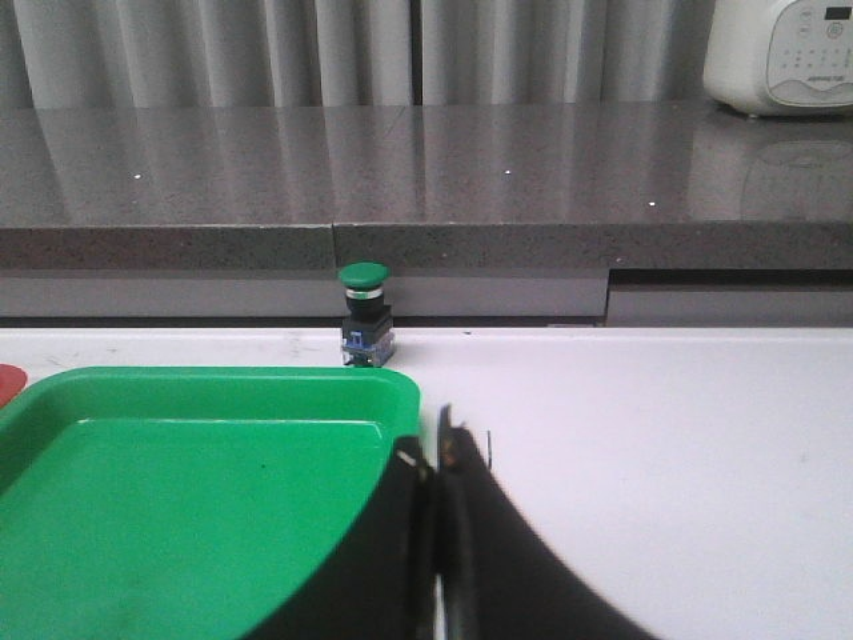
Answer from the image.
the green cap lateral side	left
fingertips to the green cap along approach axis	36.5 cm
